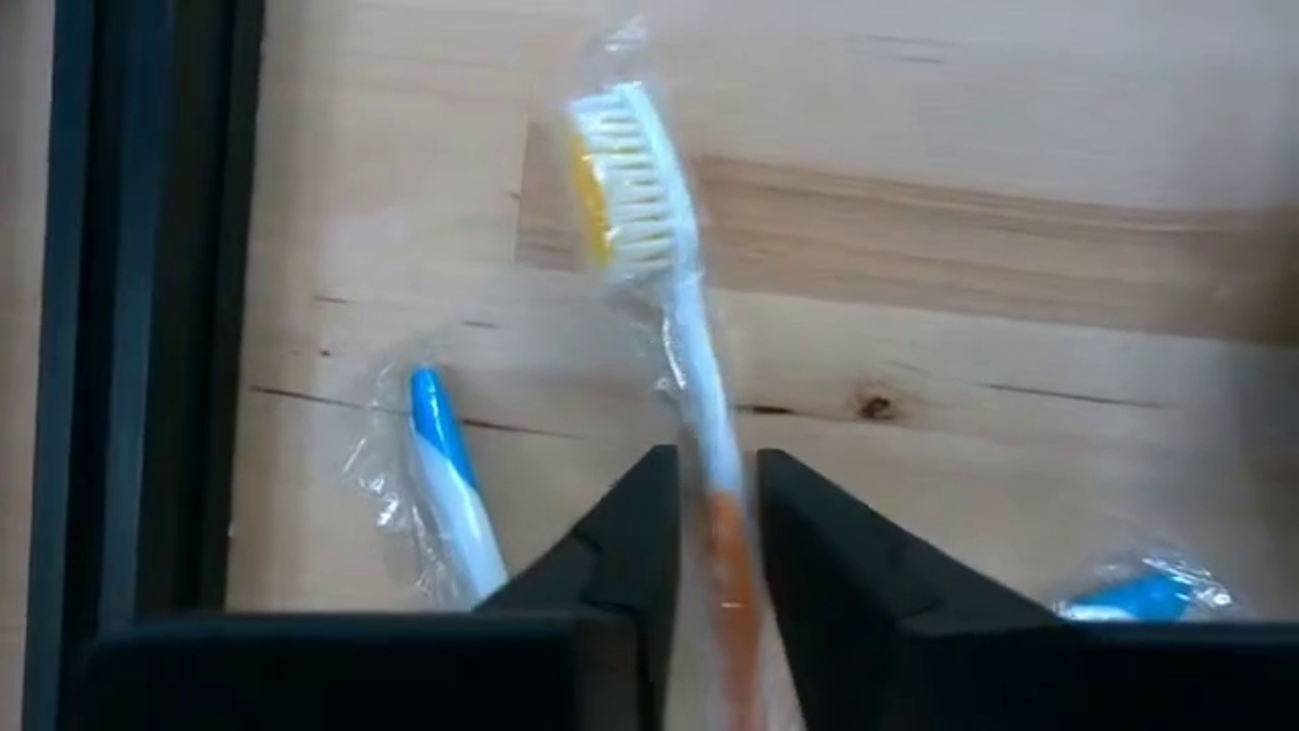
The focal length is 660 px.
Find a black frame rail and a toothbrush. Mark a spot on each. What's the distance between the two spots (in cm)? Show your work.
Black frame rail: pixel (155, 57), depth ≈ 10.2 cm
Toothbrush: pixel (630, 179), depth ≈ 10.5 cm
Gap across the image ≈ 7.7 cm
Depth gap = 10.5 - 10.2 = 0.3 cm
Total distance = √(gap across the image² + depth gap²) = √(7.7² + 0.3²) = 7.7 cm
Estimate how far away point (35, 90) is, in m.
0.122
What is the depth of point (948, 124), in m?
0.107
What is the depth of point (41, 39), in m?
0.122
